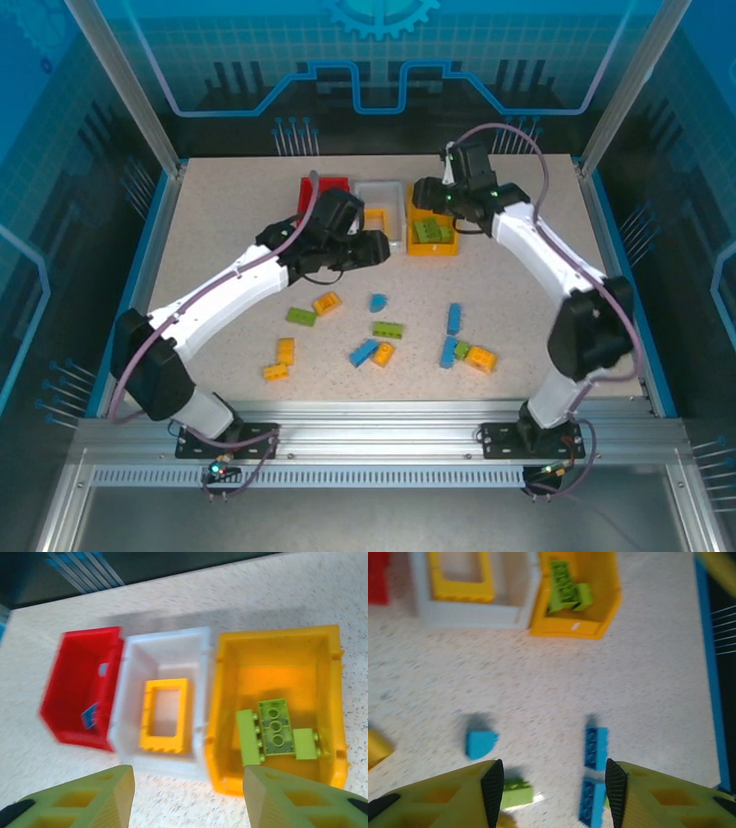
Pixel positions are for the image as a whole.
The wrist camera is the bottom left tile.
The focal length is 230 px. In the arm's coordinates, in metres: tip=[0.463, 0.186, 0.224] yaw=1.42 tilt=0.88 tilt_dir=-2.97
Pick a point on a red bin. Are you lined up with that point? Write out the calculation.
Red bin: pixel (80, 678)
Going straight down, the gripper lands at: (248, 776)
Error right in the picture: about -0.266 m
Error up in the picture: about 0.163 m
Picture right, in the arm's axes = (cos(yaw), sin(yaw)) = (cos(1.42), sin(1.42)) = (0.150, 0.989)
Picture up, in the arm's axes = (-sin(yaw), cos(yaw)) = (-0.989, 0.150)
Move = error right * picture right + error up * picture up = -0.266 * (0.150, 0.989) + 0.163 * (-0.989, 0.150) = (-0.201, -0.239) m
New position = tip + move = (0.463, 0.186) + (-0.201, -0.239) = (0.262, -0.053) m
Distance to move = sqrt((-0.201)^2 + (-0.239)^2) = 0.312 m
Lined up (within 0.02 m)? 0.312 >= 0.02, so no
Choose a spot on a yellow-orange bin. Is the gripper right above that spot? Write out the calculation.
Yellow-orange bin: pixel (226, 696)
Going straight down, the gripper lands at: (248, 776)
Error right in the picture: about -0.009 m
Error up in the picture: about 0.087 m
Picture right, in the arm's axes = (cos(yaw), sin(yaw)) = (cos(1.42), sin(1.42)) = (0.150, 0.989)
Picture up, in the arm's axes = (-sin(yaw), cos(yaw)) = (-0.989, 0.150)
Move = error right * picture right + error up * picture up = -0.009 * (0.150, 0.989) + 0.087 * (-0.989, 0.150) = (-0.087, 0.004) m
New position = tip + move = (0.463, 0.186) + (-0.087, 0.004) = (0.376, 0.190) m
Distance to move = sqrt((-0.087)^2 + 0.004^2) = 0.087 m
Lined up (within 0.02 m)? 0.087 >= 0.02, so no
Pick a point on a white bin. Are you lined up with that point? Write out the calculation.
White bin: pixel (166, 658)
Going straight down, the gripper lands at: (248, 776)
Error right in the picture: about -0.101 m
Error up in the picture: about 0.170 m
Picture right, in the arm's axes = (cos(yaw), sin(yaw)) = (cos(1.42), sin(1.42)) = (0.150, 0.989)
Picture up, in the arm's axes = (-sin(yaw), cos(yaw)) = (-0.989, 0.150)
Move = error right * picture right + error up * picture up = -0.101 * (0.150, 0.989) + 0.170 * (-0.989, 0.150) = (-0.183, -0.074) m
New position = tip + move = (0.463, 0.186) + (-0.183, -0.074) = (0.280, 0.112) m
Distance to move = sqrt((-0.183)^2 + (-0.074)^2) = 0.197 m
Lined up (within 0.02 m)? 0.197 >= 0.02, so no
